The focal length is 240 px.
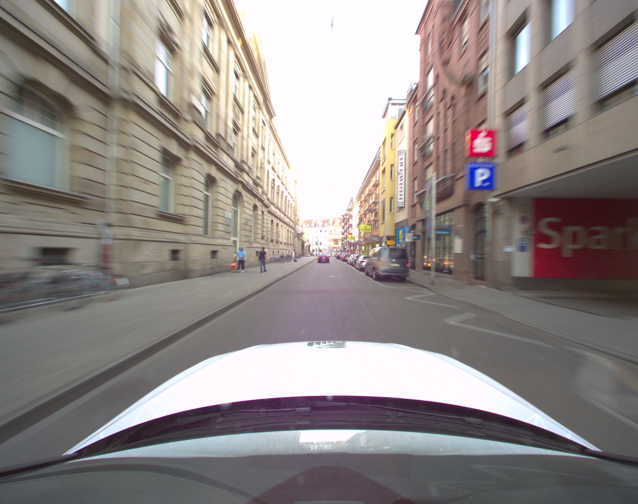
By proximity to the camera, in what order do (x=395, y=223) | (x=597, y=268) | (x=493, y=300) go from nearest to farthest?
(x=493, y=300) → (x=597, y=268) → (x=395, y=223)

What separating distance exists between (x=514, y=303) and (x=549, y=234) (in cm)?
478

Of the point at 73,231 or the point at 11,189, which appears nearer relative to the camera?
the point at 11,189

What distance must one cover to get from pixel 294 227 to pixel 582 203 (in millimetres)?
47960

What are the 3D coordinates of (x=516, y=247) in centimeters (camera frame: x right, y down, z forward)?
(843, -13, 1044)

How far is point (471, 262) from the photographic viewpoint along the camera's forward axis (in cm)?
1281

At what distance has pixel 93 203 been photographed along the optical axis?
779cm

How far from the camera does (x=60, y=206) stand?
22.5 ft

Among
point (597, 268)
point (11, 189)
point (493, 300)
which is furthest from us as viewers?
point (597, 268)

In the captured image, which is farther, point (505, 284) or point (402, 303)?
point (505, 284)

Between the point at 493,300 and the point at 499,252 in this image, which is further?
the point at 499,252

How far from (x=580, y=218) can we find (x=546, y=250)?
1971 millimetres

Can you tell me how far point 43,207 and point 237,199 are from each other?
1283cm

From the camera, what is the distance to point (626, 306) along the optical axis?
758 cm

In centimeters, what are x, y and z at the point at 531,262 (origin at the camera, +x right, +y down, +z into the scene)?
(909, 52, 1043)

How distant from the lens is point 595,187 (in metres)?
8.88

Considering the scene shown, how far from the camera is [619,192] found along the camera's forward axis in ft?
31.1

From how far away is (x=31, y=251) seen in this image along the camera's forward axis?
5.96 m

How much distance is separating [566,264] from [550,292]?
1.91 m

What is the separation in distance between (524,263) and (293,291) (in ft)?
33.0

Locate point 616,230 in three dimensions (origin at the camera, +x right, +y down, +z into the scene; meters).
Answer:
(12.74, -0.86, 10.38)

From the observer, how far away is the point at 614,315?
6.47m

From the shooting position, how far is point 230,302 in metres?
6.85
